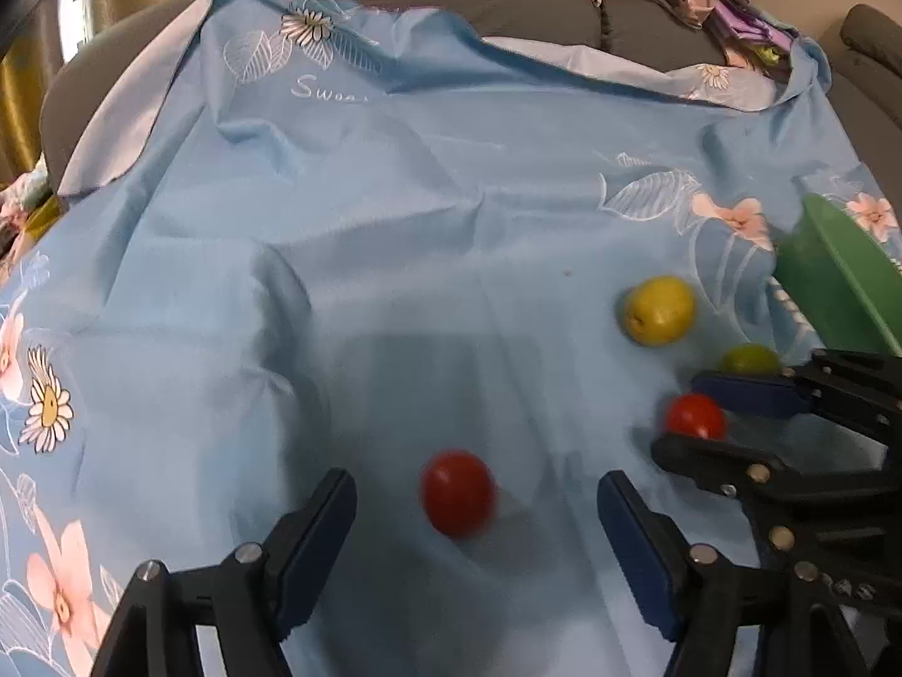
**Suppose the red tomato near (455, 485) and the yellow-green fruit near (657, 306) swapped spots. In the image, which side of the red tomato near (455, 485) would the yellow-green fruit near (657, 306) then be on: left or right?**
Left

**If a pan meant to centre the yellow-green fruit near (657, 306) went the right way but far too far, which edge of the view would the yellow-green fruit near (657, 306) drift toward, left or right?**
Left

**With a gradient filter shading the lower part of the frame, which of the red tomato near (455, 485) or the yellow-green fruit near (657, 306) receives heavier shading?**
The red tomato

